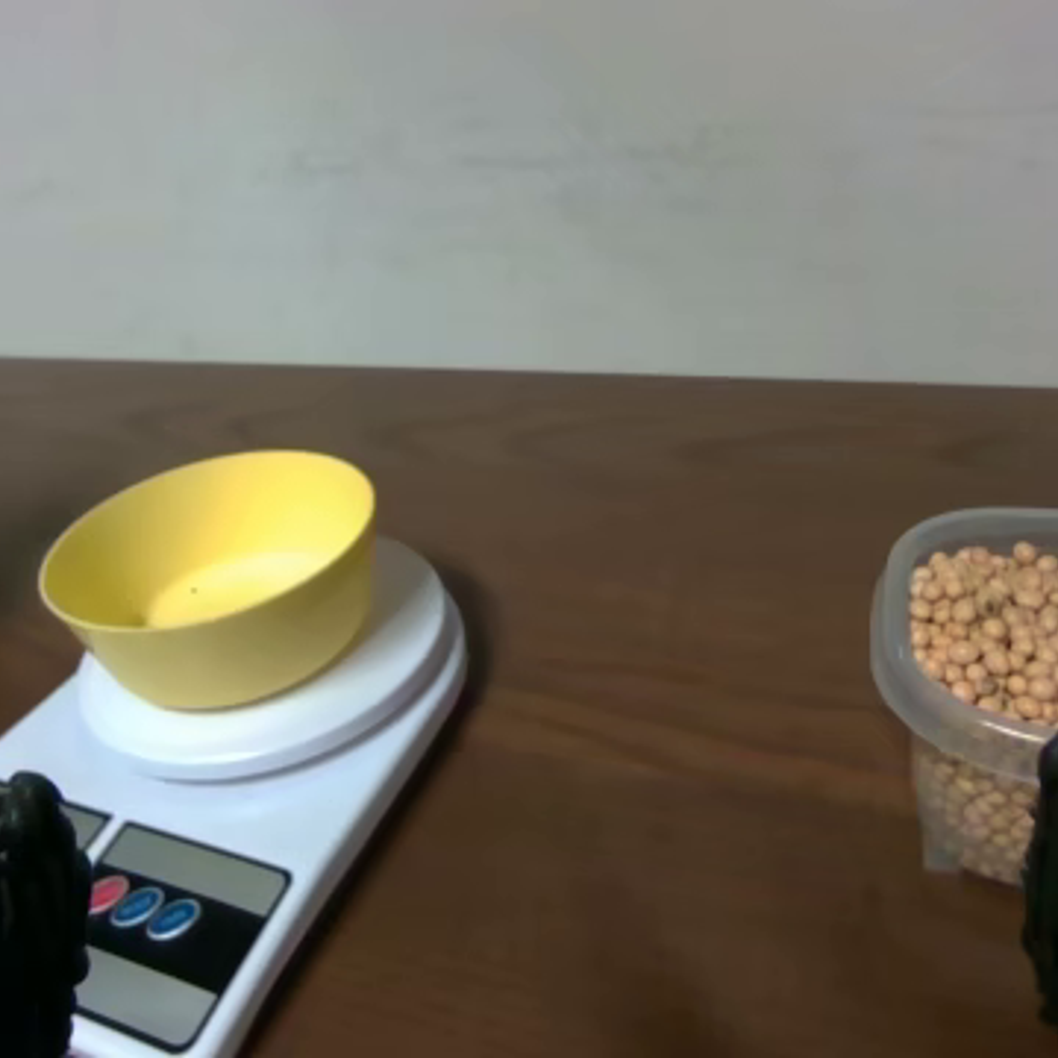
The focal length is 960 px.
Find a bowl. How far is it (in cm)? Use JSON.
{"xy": [204, 583], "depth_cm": 37.9}
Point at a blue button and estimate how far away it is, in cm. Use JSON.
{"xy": [177, 915], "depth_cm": 27.5}
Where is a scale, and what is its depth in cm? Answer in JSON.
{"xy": [224, 803], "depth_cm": 30.8}
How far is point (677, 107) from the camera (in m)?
0.537
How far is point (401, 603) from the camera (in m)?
0.366
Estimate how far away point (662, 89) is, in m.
0.535
